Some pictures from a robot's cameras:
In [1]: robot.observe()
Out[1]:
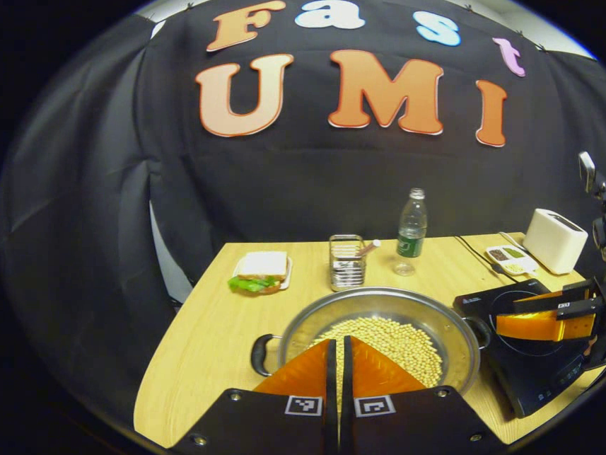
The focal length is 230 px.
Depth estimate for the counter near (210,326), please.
around 37.9 cm
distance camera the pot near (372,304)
around 35.9 cm
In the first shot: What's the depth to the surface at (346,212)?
around 75.3 cm
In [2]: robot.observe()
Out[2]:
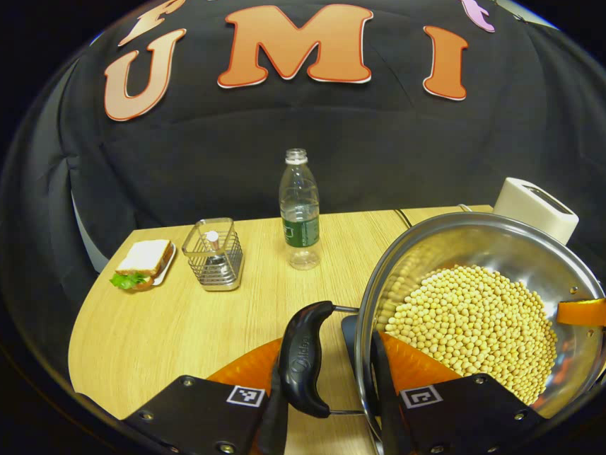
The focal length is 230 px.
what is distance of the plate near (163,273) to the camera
around 39.4 cm
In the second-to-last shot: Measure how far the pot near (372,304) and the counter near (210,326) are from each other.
around 31.2 cm
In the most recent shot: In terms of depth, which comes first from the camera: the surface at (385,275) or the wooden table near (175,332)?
the surface at (385,275)
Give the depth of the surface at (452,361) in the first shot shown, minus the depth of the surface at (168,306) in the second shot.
-11.6 cm
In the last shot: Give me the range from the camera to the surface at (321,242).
around 46.9 cm
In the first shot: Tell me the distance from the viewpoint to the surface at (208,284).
around 51.0 cm
